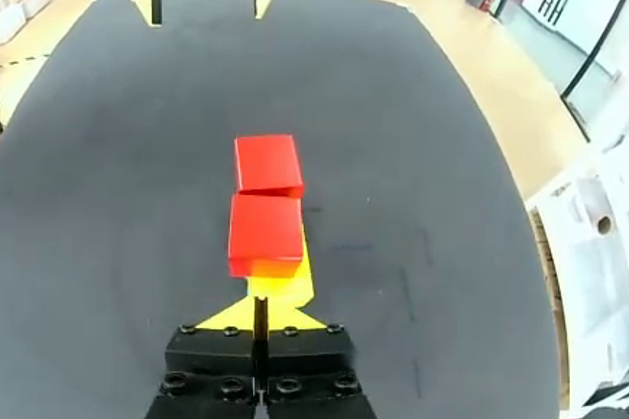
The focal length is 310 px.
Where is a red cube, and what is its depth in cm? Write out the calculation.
Position in the image: (268, 169)
Endpoints: (236, 168), (298, 165)
Size in the image = √((298 − 236)² + (168 − 165)²) = 62 px
Physical size ≈ 2.9 cm
Distance = focal length × physical size ÷ size in the image = 310 × 2.9 ÷ 62 = 14.5 cm
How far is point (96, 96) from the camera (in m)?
0.320
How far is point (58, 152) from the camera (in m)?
0.273
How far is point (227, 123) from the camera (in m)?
0.311
